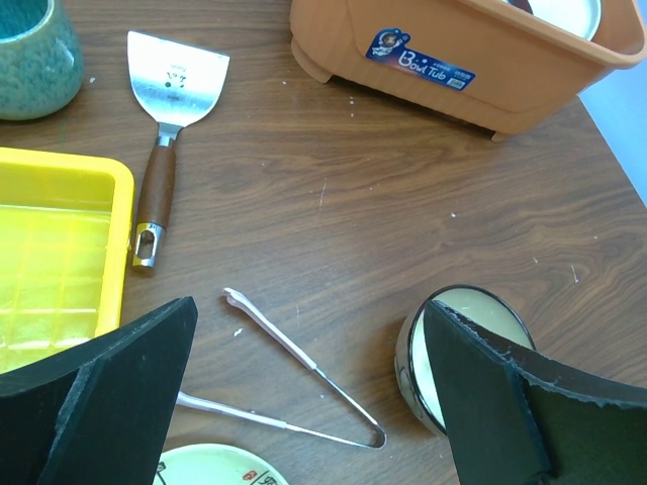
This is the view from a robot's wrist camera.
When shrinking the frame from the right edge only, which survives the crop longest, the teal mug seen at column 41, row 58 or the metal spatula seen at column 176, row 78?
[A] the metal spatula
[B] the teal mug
B
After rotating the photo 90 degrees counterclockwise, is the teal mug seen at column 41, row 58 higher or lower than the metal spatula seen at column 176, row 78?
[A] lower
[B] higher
A
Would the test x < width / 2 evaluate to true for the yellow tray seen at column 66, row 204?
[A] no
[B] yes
B
